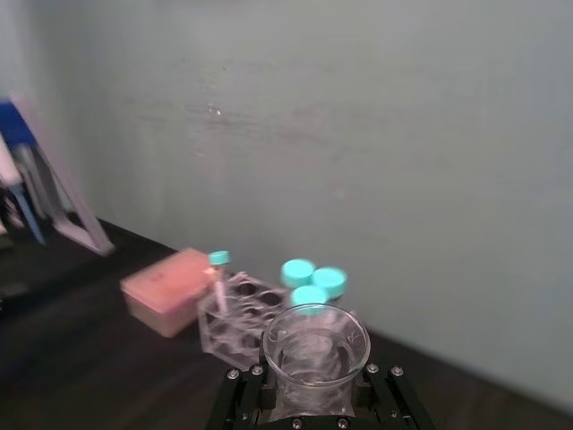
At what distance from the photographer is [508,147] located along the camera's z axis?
54.1 cm

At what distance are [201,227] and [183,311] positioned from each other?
554mm

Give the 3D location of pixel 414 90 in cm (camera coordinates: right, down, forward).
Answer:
(21.8, -21.1, 59.3)

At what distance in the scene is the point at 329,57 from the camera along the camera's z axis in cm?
65.9

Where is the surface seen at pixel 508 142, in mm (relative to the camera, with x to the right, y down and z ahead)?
(344, -112, 539)

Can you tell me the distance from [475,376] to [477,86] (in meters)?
0.419

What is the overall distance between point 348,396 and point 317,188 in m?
0.629

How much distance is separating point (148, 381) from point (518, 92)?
2.051 ft

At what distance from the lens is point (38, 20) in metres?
1.174

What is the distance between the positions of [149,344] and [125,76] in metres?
0.855

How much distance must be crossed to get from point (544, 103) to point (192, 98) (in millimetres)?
727

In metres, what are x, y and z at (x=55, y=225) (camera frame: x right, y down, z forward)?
(-0.404, 0.017, 0.614)

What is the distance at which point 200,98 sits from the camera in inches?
33.93

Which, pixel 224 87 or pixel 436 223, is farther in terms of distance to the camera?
pixel 224 87

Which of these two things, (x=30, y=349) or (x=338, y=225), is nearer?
(x=30, y=349)

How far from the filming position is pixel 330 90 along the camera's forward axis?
2.209 feet

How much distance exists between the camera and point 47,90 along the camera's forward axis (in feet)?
4.163

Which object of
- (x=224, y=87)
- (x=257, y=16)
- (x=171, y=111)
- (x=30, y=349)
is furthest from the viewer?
(x=171, y=111)

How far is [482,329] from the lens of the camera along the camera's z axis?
0.635 meters

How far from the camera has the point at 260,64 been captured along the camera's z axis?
74.4 cm

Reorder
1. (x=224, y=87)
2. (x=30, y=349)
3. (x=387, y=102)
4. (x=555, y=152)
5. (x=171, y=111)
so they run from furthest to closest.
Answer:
1. (x=171, y=111)
2. (x=224, y=87)
3. (x=387, y=102)
4. (x=555, y=152)
5. (x=30, y=349)

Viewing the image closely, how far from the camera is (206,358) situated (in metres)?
0.410

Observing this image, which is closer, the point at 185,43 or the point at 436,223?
the point at 436,223
